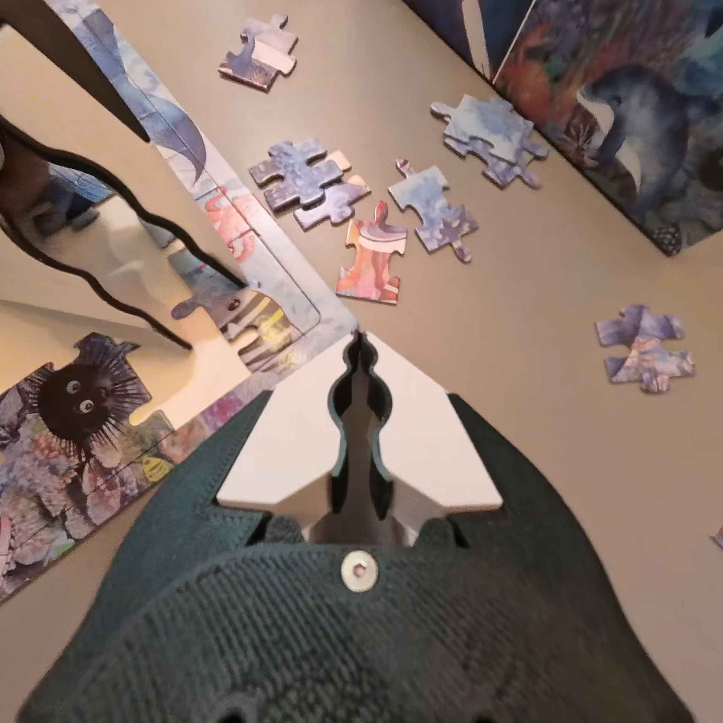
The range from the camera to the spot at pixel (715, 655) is 13.6 cm.
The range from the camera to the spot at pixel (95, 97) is 10.8 cm.
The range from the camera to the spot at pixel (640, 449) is 15.4 cm.
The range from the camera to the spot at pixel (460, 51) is 19.7 cm.
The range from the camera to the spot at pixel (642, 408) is 15.8 cm.
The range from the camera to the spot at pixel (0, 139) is 12.0 cm.
